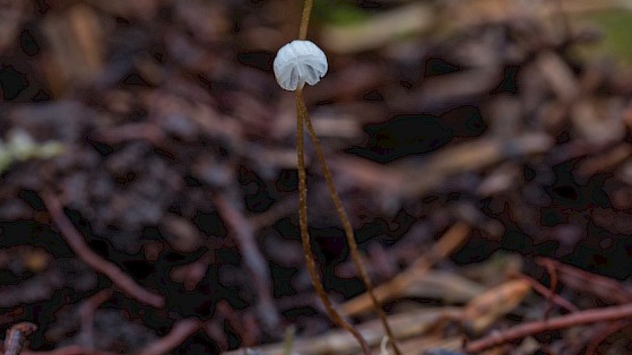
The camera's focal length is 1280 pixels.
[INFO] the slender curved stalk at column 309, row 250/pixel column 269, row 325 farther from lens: pixel column 269, row 325
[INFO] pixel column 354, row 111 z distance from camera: 18.8 cm
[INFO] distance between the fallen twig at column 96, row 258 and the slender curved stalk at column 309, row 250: 3.5 cm
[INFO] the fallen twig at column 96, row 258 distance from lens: 14.4 cm
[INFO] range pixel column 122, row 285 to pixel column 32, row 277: 1.1 cm
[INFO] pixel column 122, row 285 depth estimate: 14.2 cm
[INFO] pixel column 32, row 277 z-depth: 14.4 cm
